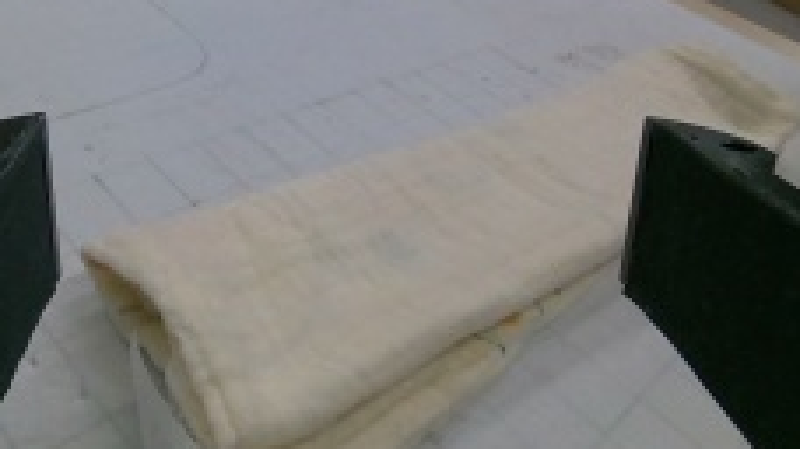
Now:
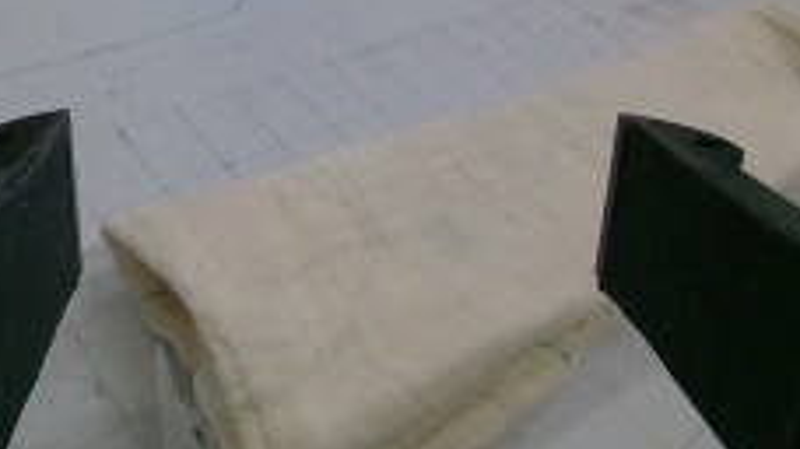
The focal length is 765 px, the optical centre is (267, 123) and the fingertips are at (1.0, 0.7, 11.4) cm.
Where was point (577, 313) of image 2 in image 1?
[507, 307]
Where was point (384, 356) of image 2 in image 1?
[333, 345]
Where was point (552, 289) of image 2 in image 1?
[484, 286]
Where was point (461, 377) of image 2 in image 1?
[402, 360]
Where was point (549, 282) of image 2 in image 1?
[480, 281]
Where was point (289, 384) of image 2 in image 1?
[249, 367]
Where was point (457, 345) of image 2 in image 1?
[398, 333]
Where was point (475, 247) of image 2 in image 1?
[414, 256]
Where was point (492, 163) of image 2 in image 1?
[430, 187]
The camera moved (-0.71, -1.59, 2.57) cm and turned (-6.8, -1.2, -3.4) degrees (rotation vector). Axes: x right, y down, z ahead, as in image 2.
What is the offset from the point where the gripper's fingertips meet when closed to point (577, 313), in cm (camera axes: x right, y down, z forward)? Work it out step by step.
Same point in image 1: (507, 307)
Lens distortion: small
Corrected for the turn = (507, 307) rotated by (6.8, 1.2, 3.4) degrees = (511, 228)
Disparity in y = 228 - 313 = -85 px
Pixels from centre = 228 - 123 = 105 px
Depth = (focal length × move down - pixels from centre × move ahead) / disparity = (765 × (-1.59) - 105 × 2.57) / (-85) = (-1216.35 - 269.85) / (-85) = -1486.2 / (-85) = 17.5 cm
Right of the camera = (x - centre x) × depth / focal length = (577 - 267) × 17.5 / 765 = 7.1 cm
Down from the camera = (y - centre y) × depth / focal length = (313 - 123) × 17.5 / 765 = 4.3 cm
From the fingertips = (right, down, depth) - fingertips = (7.1, 4.3, 17.5) - (1.0, 0.7, 11.4) = (6.1, 3.6, 6.1) cm
Would closing now pinch that exact spot? no
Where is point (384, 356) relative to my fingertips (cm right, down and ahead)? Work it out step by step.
Same point in image 1: (333, 345)
Lens distortion: small
Corrected for the turn = (333, 345) rotated by (6.8, 1.2, 3.4) degrees = (337, 254)
Disparity in y = 254 - 356 = -102 px
Pixels from centre = 254 - 123 = 131 px
Depth = (focal length × move down - pixels from centre × move ahead) / disparity = (765 × (-1.59) - 131 × 2.57) / (-102) = (-1216.35 - 336.67) / (-102) = -1553.02 / (-102) = 15.2 cm
Right of the camera = (x - centre x) × depth / focal length = (384 - 267) × 15.2 / 765 = 2.3 cm
Down from the camera = (y - centre y) × depth / focal length = (356 - 123) × 15.2 / 765 = 4.6 cm
From the fingertips = (right, down, depth) - fingertips = (2.3, 4.6, 15.2) - (1.0, 0.7, 11.4) = (1.3, 3.9, 3.8) cm
Would closing now pinch that exact spot? no
